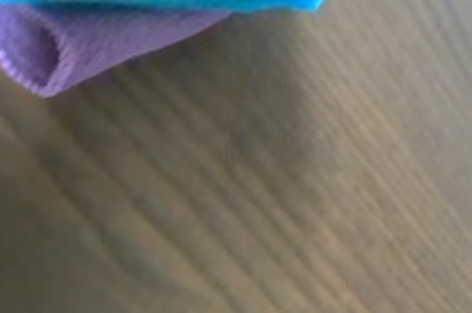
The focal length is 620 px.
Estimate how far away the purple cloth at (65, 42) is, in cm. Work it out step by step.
Physical span ~ 2.3 cm
Edges: (62, 90), (68, 8)
Apparent span = sqrt((68 - 62)**2 + (90 - 8)**2) = 82 px
Depth = focal length * physical span / apparent span = 620 * 2.3 / 82 = 17.4 cm
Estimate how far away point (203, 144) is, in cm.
24.7
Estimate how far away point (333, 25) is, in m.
0.283
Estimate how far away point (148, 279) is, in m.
0.236
